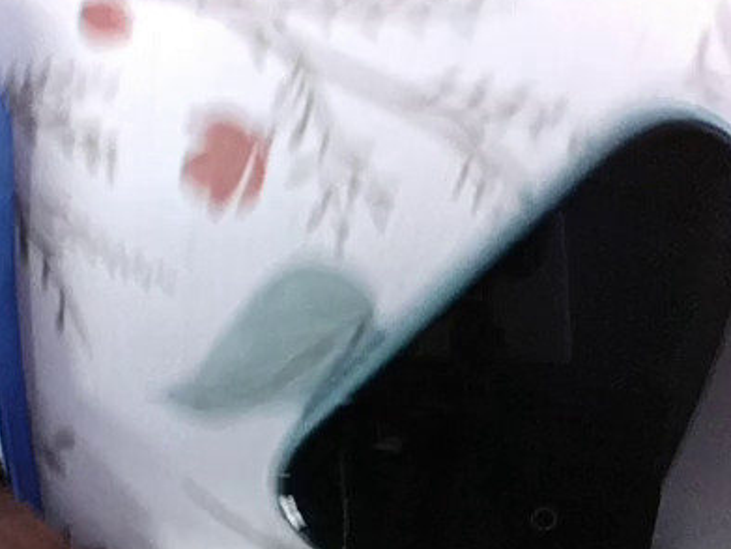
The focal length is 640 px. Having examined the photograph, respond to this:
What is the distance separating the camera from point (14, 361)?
7.5 cm

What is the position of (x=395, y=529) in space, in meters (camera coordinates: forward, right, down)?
(0.082, 0.004, 0.035)

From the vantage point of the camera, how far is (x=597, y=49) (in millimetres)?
64

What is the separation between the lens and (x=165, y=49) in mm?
70

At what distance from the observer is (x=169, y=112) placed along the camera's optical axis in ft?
0.237

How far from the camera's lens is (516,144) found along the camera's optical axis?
0.068 metres

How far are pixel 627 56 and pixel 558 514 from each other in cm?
5.8

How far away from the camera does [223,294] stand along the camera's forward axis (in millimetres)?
77

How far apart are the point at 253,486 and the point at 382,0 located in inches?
2.53

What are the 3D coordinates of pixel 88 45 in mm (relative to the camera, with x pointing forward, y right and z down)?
(71, -34, -29)

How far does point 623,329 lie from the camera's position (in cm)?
7.1

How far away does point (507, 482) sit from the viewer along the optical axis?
7.8 centimetres

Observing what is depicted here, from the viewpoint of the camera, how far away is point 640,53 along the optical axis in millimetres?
63

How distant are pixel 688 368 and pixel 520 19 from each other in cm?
4.6

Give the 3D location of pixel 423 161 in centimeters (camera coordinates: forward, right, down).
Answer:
(7.0, 0.6, -1.3)

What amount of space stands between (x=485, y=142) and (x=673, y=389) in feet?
0.125

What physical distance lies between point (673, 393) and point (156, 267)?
0.219 ft
